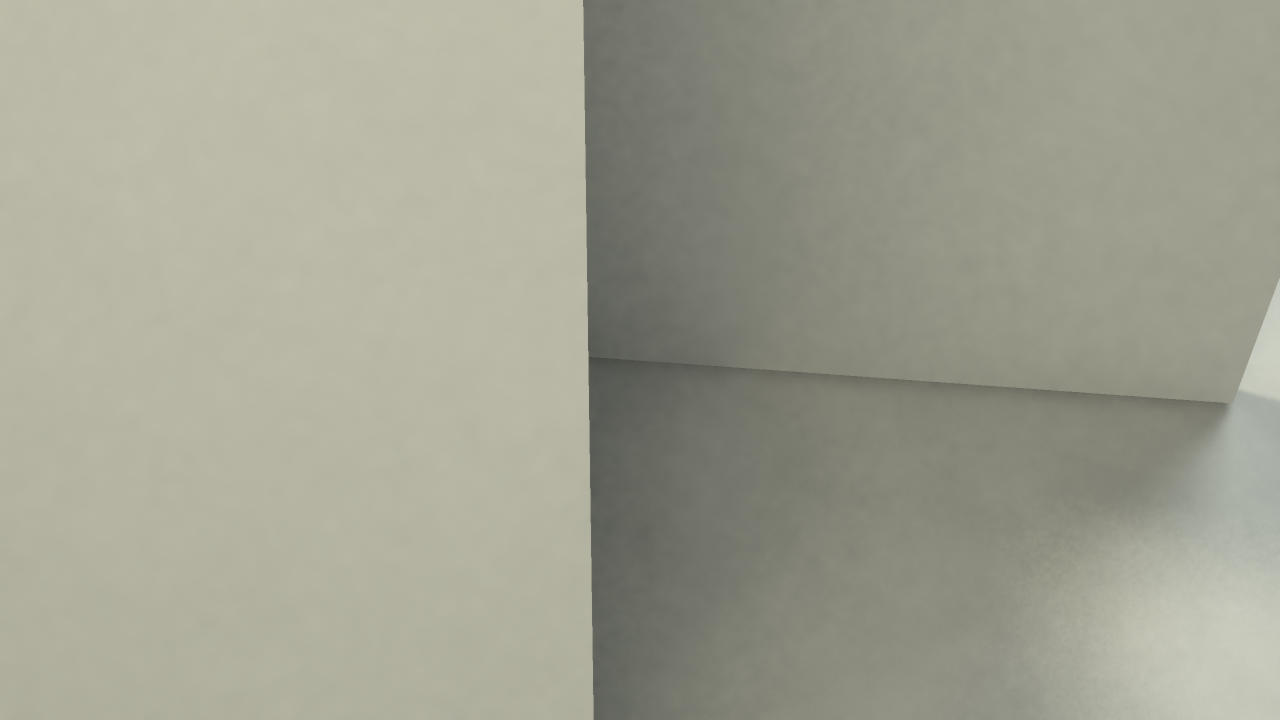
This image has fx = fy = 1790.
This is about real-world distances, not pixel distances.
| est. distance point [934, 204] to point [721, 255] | 10.2cm |
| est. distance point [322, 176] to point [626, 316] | 50.6cm |
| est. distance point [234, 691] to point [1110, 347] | 50.0cm |
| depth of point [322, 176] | 37.4cm |
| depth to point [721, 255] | 84.1cm |
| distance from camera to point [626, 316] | 87.6cm |
